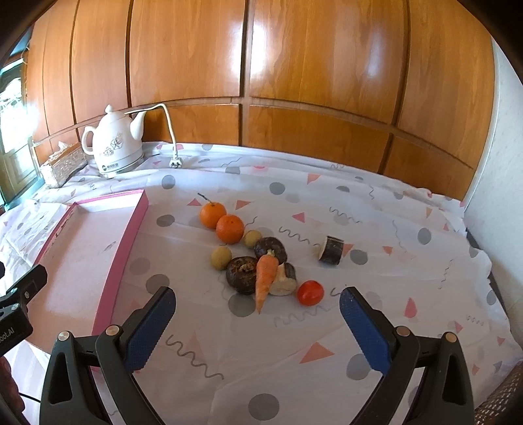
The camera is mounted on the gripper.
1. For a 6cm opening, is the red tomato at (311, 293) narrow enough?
Yes.
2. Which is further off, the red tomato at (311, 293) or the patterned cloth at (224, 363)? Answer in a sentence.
The farther one is the red tomato.
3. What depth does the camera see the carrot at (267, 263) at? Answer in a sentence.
It's roughly 20.5cm from the lens.
